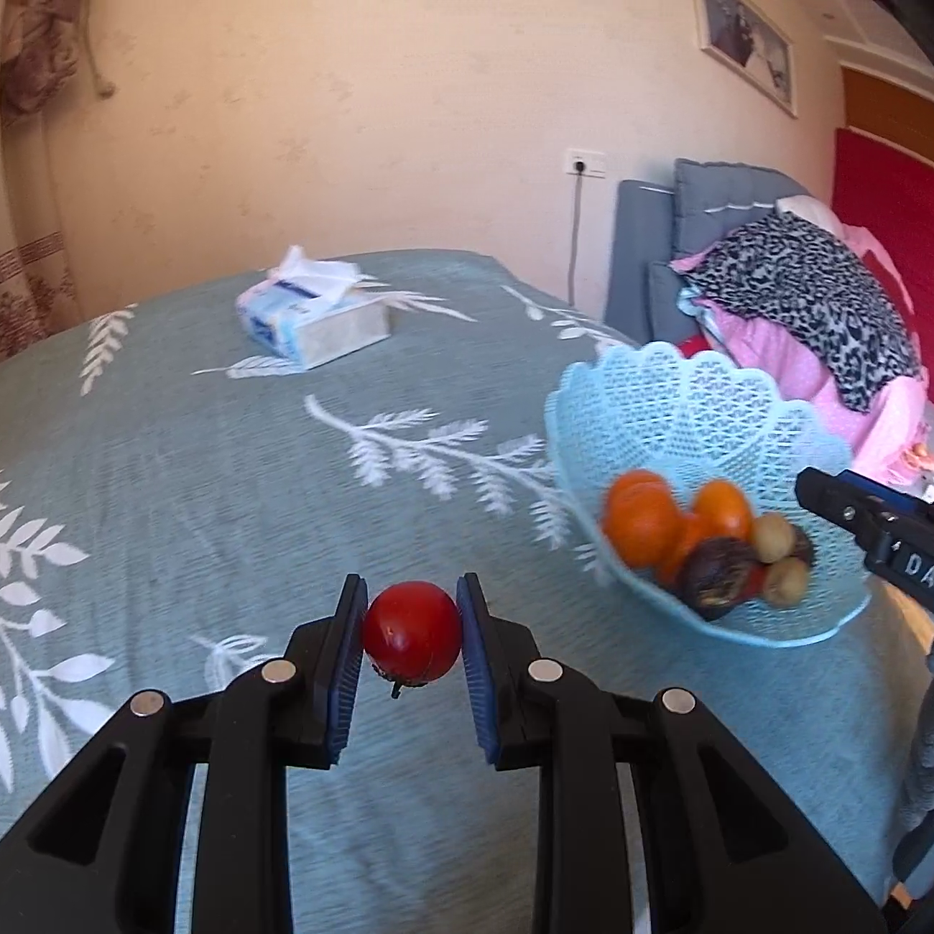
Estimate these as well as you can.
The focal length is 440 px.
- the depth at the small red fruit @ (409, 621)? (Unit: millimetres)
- 104 mm.
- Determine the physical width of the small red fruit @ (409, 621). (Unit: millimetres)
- 25 mm.
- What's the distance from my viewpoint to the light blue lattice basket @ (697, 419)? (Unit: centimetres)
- 26.2 cm.
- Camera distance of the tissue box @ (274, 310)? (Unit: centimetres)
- 35.5 cm.
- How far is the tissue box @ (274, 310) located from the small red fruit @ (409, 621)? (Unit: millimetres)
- 330 mm.
